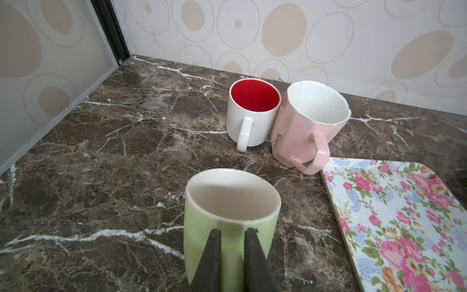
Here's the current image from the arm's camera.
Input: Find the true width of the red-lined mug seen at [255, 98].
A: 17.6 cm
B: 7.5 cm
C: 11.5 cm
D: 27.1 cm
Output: B: 7.5 cm
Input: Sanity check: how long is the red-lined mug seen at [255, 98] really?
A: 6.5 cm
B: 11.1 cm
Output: B: 11.1 cm
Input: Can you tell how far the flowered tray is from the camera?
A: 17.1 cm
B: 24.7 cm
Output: B: 24.7 cm
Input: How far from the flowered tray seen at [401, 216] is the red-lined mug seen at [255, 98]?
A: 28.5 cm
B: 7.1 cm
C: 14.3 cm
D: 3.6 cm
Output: A: 28.5 cm
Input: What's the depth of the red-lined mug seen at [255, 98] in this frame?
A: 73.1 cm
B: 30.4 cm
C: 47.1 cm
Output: B: 30.4 cm
